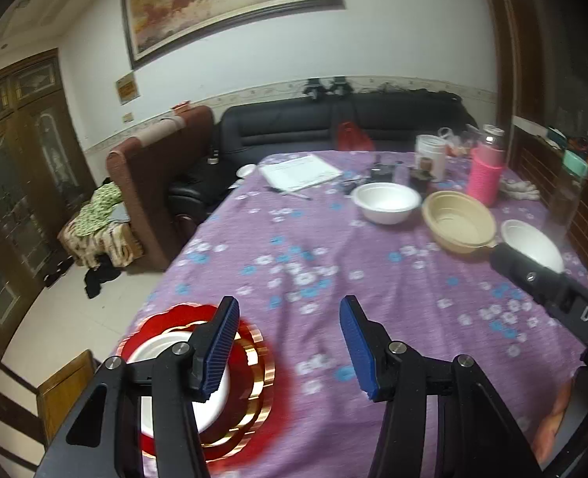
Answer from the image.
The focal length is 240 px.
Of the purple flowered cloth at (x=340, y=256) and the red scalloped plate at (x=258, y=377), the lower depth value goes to the red scalloped plate.
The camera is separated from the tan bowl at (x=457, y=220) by 40.2 cm.
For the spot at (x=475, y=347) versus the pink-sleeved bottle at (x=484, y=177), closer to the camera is the spot at (x=475, y=347).
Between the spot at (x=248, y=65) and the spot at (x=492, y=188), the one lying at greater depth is the spot at (x=248, y=65).
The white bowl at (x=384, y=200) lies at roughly 47.4 cm from the camera.
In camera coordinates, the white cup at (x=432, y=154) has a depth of 49.4 cm.
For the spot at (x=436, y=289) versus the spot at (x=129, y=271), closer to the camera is the spot at (x=436, y=289).
